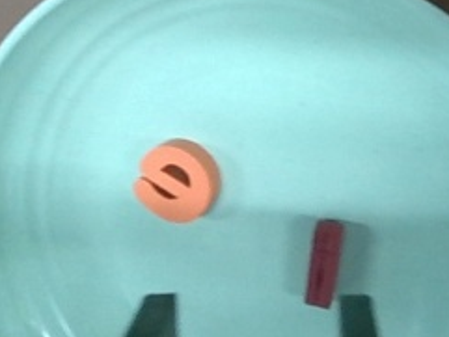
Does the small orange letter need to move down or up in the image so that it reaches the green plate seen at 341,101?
Up
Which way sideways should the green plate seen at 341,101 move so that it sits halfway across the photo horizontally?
Left
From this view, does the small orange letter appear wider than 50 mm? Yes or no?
No
